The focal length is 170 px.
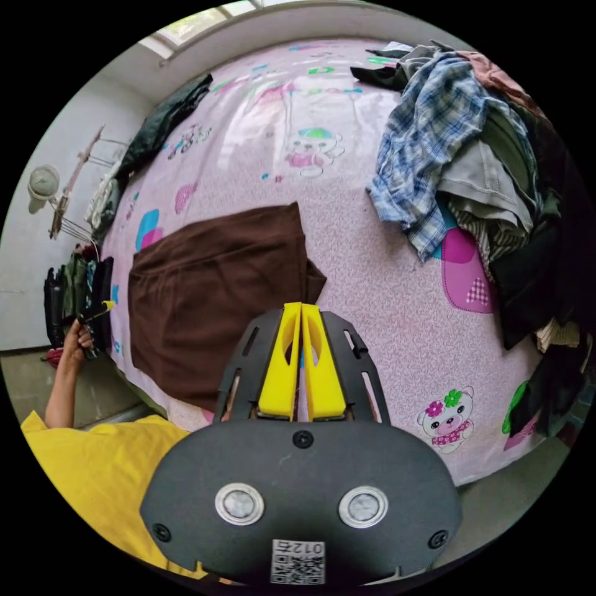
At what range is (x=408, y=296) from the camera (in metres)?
0.228

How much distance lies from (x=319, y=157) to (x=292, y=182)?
76 mm

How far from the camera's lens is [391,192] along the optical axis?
20.4 centimetres

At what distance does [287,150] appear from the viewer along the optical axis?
274 millimetres

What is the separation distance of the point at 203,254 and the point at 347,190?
11.12 inches

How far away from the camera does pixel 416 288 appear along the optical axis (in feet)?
0.737

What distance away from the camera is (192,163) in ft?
1.142

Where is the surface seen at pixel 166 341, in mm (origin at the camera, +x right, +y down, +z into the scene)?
(-293, 81, 311)

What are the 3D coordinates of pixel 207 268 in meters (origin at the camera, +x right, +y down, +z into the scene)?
(-0.175, -0.068, 0.297)

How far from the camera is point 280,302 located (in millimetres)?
256

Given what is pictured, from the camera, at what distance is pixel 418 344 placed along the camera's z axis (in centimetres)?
22.4

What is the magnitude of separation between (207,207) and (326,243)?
0.910ft

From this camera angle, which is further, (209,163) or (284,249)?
(209,163)

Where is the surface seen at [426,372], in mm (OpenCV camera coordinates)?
(197, 106, 218)

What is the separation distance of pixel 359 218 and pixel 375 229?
3.1 centimetres

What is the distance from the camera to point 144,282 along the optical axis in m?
0.366

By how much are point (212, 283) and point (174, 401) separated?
1.125 feet

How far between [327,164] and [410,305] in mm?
279

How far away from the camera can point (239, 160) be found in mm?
302

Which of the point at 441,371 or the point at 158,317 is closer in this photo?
the point at 441,371

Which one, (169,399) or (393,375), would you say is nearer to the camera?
(393,375)
